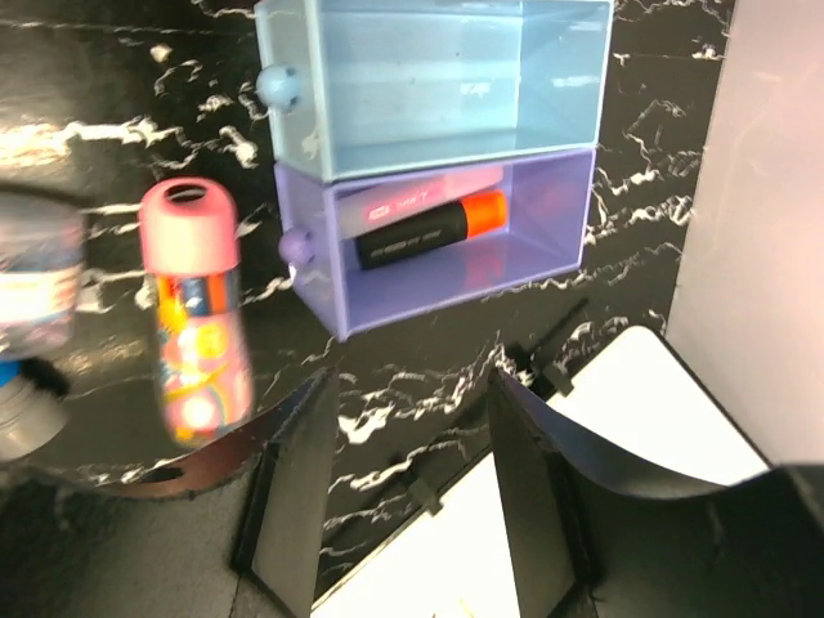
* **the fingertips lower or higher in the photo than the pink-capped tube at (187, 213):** lower
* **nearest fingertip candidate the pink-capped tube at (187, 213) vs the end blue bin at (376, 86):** pink-capped tube
